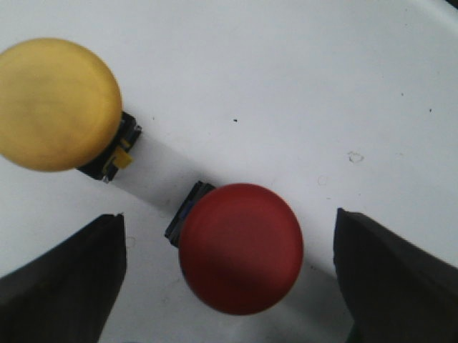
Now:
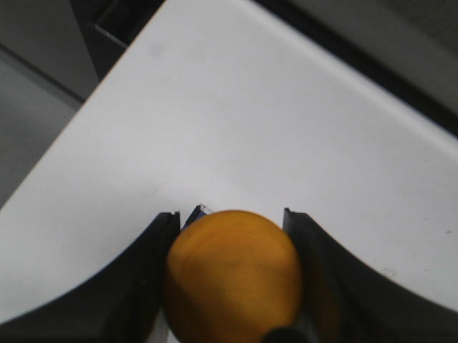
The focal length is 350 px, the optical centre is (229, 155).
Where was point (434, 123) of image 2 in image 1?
out of view
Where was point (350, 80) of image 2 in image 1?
out of view
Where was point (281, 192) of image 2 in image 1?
[221, 62]
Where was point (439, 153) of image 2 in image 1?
[421, 20]
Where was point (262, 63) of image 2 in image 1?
out of view
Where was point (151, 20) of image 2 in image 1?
out of view
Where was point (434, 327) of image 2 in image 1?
on the gripper
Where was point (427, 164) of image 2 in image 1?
[406, 33]
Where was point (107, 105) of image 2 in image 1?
out of view
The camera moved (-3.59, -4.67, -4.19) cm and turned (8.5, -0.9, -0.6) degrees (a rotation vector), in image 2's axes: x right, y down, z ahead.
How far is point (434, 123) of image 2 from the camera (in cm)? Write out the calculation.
In image 1: out of view, so can't triangulate
Estimated depth ≈ 27.0 cm
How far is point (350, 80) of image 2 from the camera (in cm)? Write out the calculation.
In image 1: out of view, so can't triangulate
Estimated depth ≈ 26.6 cm
